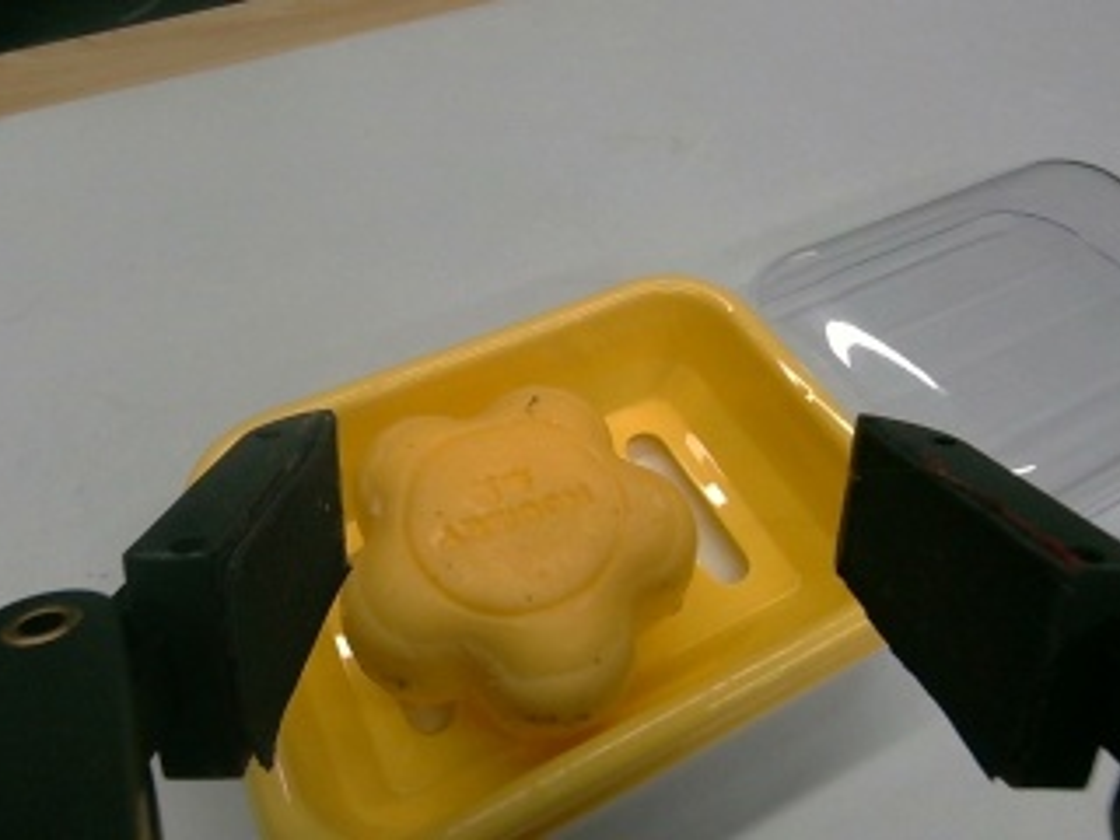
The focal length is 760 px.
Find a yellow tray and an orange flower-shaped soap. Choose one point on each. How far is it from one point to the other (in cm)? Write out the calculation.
Yellow tray: pixel (659, 348), depth ~ 18.5 cm
Orange flower-shaped soap: pixel (526, 561), depth ~ 12.6 cm
Gap across the image ~ 5.3 cm
Depth gap = 18.5 - 12.6 = 5.9 cm
Total distance = sqrt(gap across the image**2 + depth gap**2) = sqrt(5.3**2 + 5.9**2) = 7.9 cm
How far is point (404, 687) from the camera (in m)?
0.127
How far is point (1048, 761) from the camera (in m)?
0.069
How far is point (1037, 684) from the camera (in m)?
0.067
